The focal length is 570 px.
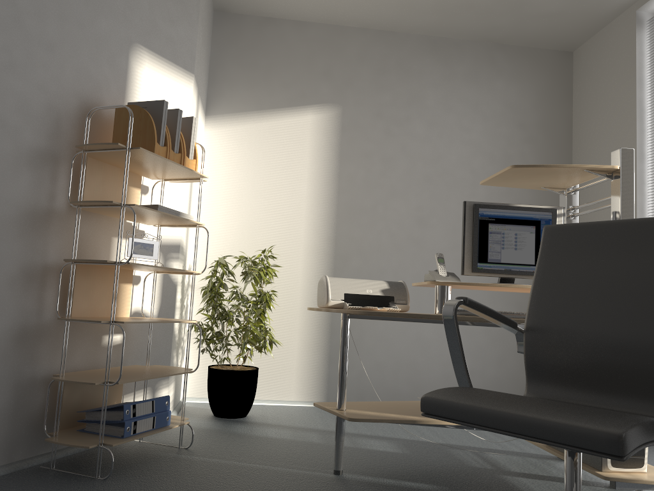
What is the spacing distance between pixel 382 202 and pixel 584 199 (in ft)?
5.24

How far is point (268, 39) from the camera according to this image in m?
4.47

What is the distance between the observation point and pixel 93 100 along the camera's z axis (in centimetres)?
275

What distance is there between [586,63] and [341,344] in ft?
11.3

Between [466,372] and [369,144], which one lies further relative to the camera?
[369,144]

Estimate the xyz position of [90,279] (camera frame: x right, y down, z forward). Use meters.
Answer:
(-1.11, 0.16, 2.65)

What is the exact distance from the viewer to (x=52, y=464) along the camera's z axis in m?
2.44

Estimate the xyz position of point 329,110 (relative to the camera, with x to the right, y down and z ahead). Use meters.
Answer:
(0.02, -1.06, 4.47)

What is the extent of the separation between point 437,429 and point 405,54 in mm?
2904

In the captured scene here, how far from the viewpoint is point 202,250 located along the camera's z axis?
4242mm

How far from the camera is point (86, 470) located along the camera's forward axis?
2392 mm

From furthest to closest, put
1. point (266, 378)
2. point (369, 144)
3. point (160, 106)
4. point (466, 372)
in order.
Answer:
point (369, 144)
point (266, 378)
point (160, 106)
point (466, 372)

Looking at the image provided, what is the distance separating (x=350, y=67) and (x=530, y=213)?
2255 millimetres

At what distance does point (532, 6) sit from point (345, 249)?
224 cm

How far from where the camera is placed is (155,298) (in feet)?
10.6

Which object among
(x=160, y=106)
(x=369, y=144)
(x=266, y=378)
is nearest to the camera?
(x=160, y=106)

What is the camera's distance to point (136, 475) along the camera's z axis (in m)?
2.35

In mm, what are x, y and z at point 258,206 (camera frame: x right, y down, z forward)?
(-520, -300, 4330)

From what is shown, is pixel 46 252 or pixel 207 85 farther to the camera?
pixel 207 85

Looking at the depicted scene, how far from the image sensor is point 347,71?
4.53m

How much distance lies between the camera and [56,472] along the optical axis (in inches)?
91.9

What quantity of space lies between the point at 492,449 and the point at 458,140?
245 centimetres
